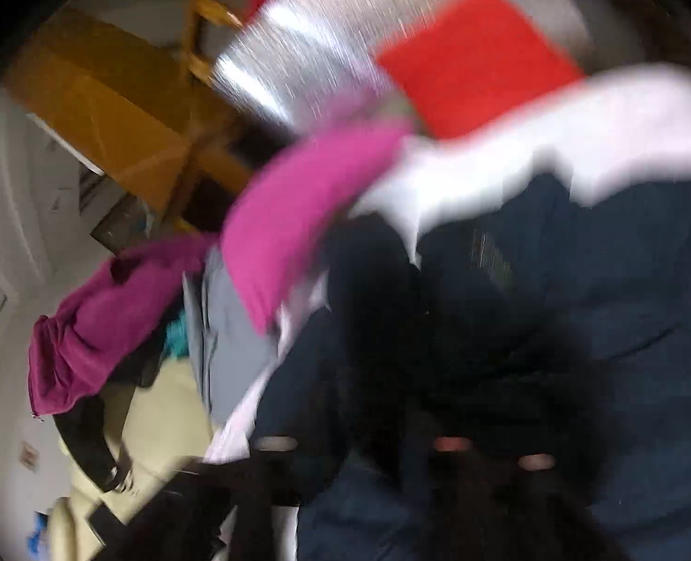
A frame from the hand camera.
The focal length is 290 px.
When you look at this photo, can you tell me which of the two, point (238, 164) or the pillow @ (307, 210), is positioned farther away from the camera that took it?
point (238, 164)
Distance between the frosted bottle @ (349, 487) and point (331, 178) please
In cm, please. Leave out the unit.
No frosted bottle in view
